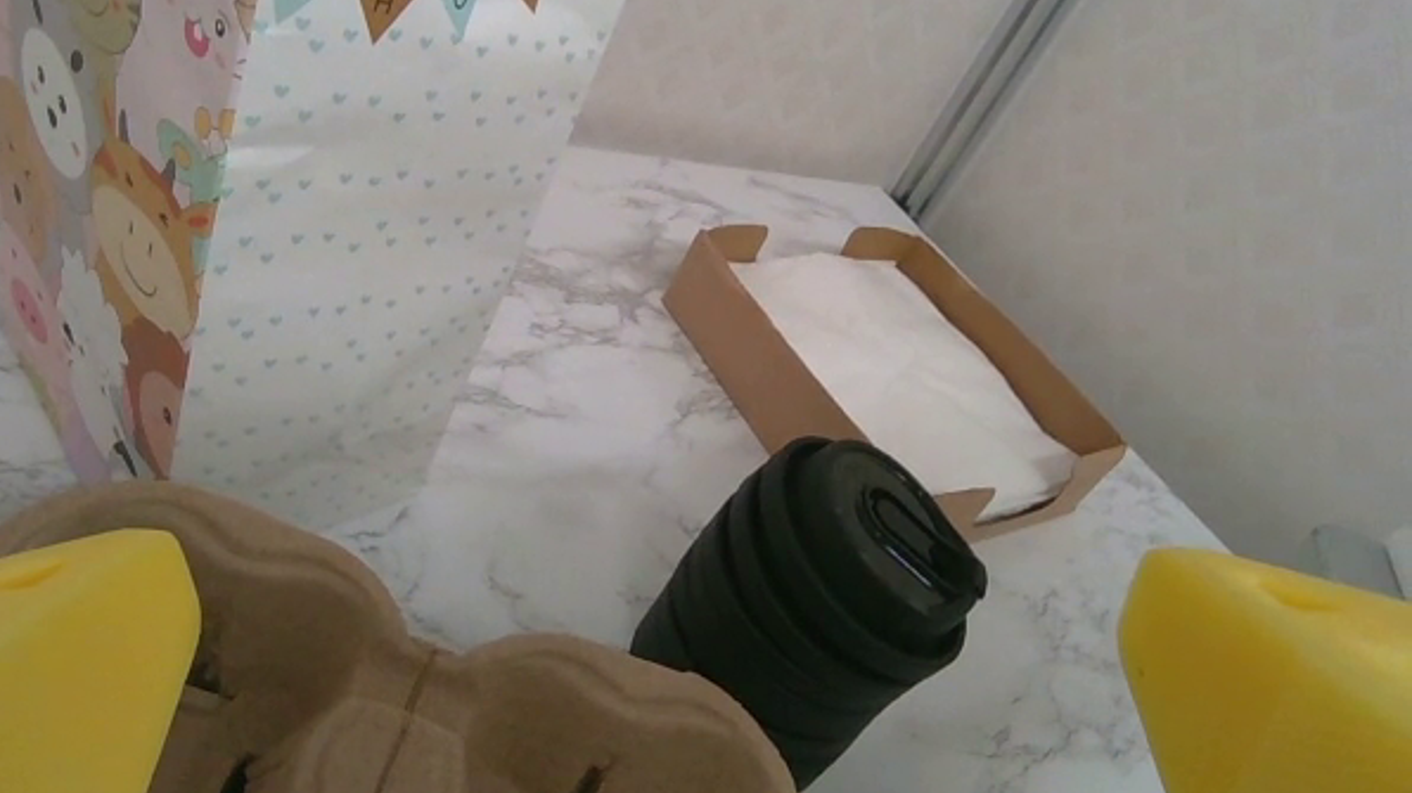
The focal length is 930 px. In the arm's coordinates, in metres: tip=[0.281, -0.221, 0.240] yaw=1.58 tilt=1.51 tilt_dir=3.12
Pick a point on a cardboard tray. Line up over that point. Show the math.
Cardboard tray: pixel (773, 387)
Spot straight below the gripper: below the image
Error right in the image ≈ 0.146 m
Error up in the image ≈ 0.324 m
Image right, in the arm's axes = (cos(yaw), sin(yaw)) = (cos(1.58), sin(1.58)) = (-0.009, 1.000)
Image up, in the arm's axes = (-sin(yaw), cos(yaw)) = (-1.000, -0.009)
Move = error right · image right + error up · image up = 0.146 · (-0.009, 1.000) + 0.324 · (-1.000, -0.009) = (-0.325, 0.143) m
New position = tip + move = (0.281, -0.221) + (-0.325, 0.143) = (-0.044, -0.078) m
Length of the move = √((-0.325)² + 0.143²) = 0.355 m
Lined up already (within 0.02 m)? 0.355 ≥ 0.02, so no
